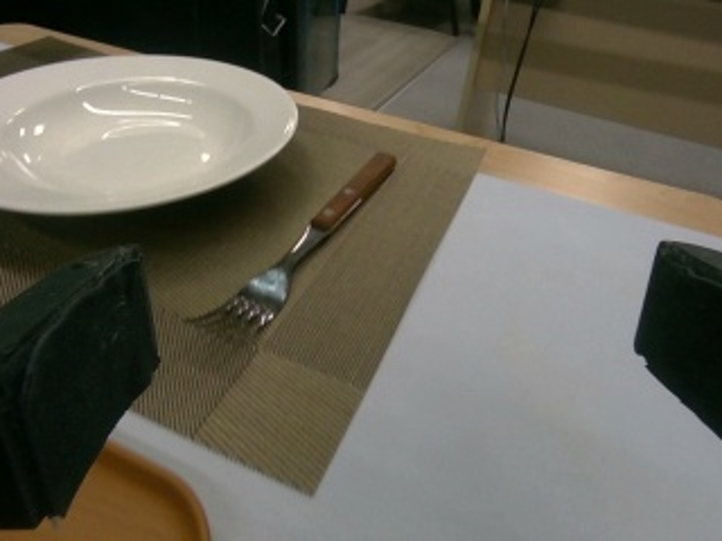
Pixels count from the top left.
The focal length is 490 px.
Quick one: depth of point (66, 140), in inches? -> The depth is 12.9 in.
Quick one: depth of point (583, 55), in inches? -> The depth is 49.5 in.
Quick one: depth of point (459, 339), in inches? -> The depth is 9.3 in.
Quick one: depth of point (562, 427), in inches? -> The depth is 8.0 in.
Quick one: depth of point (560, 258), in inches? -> The depth is 11.4 in.
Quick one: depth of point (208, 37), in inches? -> The depth is 53.6 in.
